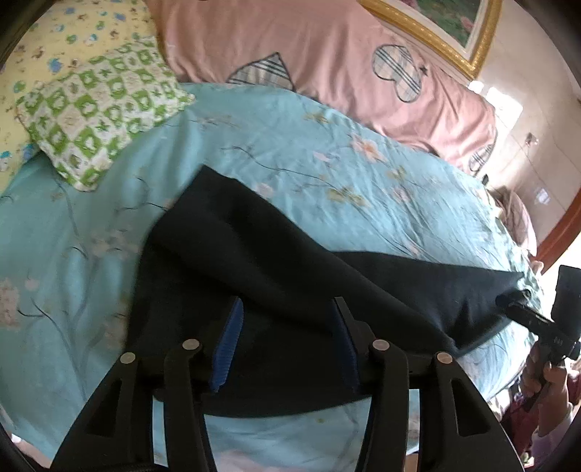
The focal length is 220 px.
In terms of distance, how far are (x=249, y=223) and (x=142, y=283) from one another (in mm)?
113

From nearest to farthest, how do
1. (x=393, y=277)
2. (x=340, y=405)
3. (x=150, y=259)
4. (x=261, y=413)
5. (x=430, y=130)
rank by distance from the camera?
(x=261, y=413) → (x=340, y=405) → (x=150, y=259) → (x=393, y=277) → (x=430, y=130)

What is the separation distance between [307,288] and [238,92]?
485mm

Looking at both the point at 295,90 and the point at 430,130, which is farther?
the point at 430,130

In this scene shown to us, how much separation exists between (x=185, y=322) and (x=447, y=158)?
922mm

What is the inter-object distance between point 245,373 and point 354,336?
111 millimetres

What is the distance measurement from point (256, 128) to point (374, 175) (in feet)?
0.873

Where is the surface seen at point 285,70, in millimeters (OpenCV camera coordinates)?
(1, -433, 438)

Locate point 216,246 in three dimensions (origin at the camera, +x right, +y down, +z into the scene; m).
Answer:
(-0.057, 0.002, 0.178)

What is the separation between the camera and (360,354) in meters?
0.074

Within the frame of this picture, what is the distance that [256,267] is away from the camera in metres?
0.186

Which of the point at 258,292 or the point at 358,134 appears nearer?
the point at 258,292

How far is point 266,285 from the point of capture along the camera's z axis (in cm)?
18.4

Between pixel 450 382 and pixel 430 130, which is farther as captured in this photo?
pixel 430 130

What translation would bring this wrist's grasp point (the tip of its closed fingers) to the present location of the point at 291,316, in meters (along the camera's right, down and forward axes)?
(0.005, 0.027, 0.055)

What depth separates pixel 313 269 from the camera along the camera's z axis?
0.636ft

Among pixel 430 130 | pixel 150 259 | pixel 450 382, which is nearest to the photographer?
pixel 450 382

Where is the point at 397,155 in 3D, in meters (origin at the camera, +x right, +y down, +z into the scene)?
(0.302, -0.238, 0.519)

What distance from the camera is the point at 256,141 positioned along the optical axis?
0.378 meters

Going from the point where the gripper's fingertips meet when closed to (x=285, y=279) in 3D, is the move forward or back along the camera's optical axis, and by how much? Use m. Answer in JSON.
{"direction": "forward", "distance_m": 0.060}

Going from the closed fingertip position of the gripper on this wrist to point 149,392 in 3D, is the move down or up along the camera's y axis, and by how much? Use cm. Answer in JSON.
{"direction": "down", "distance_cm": 2.1}

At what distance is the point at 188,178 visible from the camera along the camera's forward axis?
0.919ft

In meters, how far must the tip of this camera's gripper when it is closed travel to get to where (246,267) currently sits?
0.063

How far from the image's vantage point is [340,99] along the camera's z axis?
0.505 meters

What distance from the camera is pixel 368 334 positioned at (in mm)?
85

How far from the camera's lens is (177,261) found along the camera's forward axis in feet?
0.595

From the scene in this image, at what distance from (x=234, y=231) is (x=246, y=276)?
0.131ft
